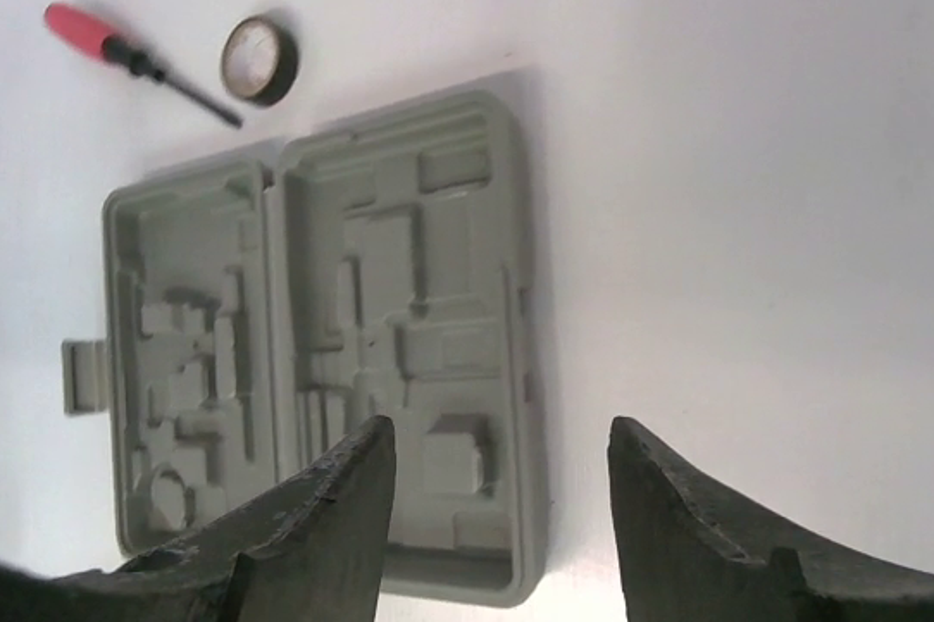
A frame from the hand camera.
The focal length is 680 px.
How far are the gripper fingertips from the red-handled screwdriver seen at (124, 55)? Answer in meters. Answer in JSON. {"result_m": 0.363}
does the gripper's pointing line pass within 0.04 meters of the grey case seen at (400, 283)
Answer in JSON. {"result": false}
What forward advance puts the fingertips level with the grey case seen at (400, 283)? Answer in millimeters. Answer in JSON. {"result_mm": 121}
